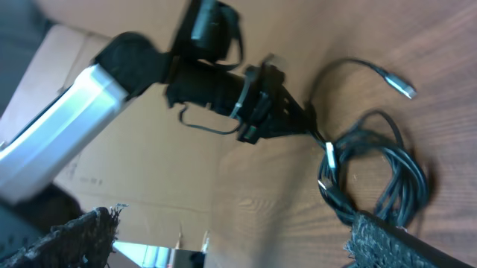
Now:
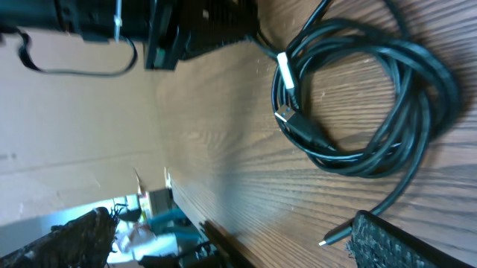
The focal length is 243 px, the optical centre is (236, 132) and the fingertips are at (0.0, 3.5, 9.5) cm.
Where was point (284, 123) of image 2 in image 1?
[324, 190]
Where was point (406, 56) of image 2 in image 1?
[398, 155]
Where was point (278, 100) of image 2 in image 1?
[322, 173]
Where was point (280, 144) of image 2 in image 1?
[319, 213]
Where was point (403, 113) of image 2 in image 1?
[396, 186]
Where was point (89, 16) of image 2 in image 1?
[224, 101]
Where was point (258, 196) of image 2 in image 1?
[293, 260]
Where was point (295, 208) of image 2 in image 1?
out of view
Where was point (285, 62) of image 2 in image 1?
[331, 149]
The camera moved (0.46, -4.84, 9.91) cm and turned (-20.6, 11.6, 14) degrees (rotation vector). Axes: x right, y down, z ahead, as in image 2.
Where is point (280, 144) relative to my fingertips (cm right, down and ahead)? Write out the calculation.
Same point in image 1: (319, 213)
Lens distortion: small
With the camera's turn undone = (319, 213) rotated by (20.6, -11.6, -14) degrees = (270, 107)
Shift in y = 107 − 144 = -37 px
Pixels from centre = 107 − 132 = -25 px
Depth = (focal length × move down − pixels from centre × move ahead) / shift = (243 × (-4.84) − (-25) × 9.91) / (-37) = (-1176.12 − (-247.75)) / (-37) = -928.37 / (-37) = 25.1 cm
Right of the camera = (x − centre x) × depth / focal length = (280 − 236) × 25.1 / 243 = 4.5 cm
Down from the camera = (y − centre y) × depth / focal length = (144 − 132) × 25.1 / 243 = 1.2 cm
Offset = (right, down, depth) − fingertips = (4.5, 1.2, 25.1) − (0.0, 3.5, 9.5) = (4.5, -2.3, 15.6) cm
Between the fingers? no
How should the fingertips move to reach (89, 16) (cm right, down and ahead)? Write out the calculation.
Same point in image 1: (224, 101)
Lens distortion: small
With the camera's turn undone = (224, 101) rotated by (20.6, -11.6, -14) degrees = (149, 12)
Shift in x = 149 − 89 = 60 px
Pixels from centre = 149 − 236 = -87 px
Depth = (focal length × move right − pixels from centre × move ahead) / shift = (243 × 0.46 − (-87) × 9.91) / 60 = (111.78 − (-862.17)) / 60 = 973.95 / 60 = 16.2 cm
Right of the camera ≈ -10.0 cm
Down from the camera ≈ -7.9 cm
Offset = (right, down, depth) − fingertips = (-10.0, -7.9, 16.2) − (0.0, 3.5, 9.5) = (-10.0, -11.4, 6.7) cm
Between the fingers? no
